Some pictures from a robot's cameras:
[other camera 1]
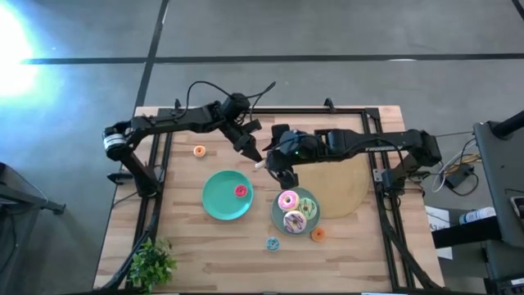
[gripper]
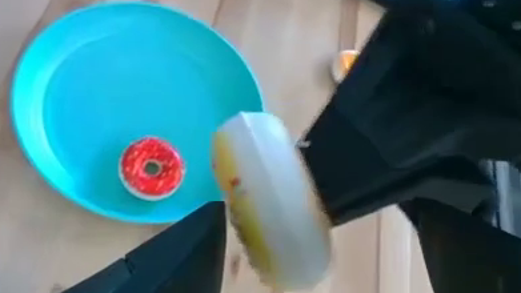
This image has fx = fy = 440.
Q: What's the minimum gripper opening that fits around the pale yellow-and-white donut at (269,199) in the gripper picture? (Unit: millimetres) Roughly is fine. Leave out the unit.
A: 20
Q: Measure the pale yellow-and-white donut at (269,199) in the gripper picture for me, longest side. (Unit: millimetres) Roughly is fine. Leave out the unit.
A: 42
